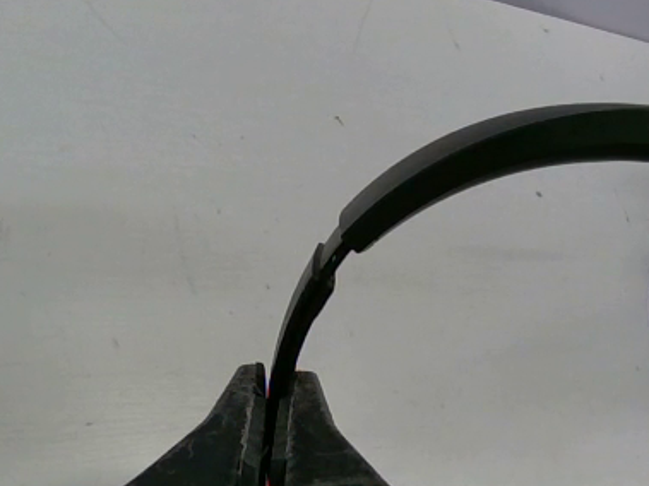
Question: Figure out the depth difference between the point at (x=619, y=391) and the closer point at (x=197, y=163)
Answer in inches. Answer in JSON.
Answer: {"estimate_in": 3.7}

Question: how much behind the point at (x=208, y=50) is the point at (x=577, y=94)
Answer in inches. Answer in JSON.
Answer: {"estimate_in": 7.3}

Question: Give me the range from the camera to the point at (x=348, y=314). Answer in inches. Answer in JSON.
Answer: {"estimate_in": 19.4}

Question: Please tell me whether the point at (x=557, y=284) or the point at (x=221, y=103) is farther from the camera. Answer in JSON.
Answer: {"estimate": "point at (x=557, y=284)"}

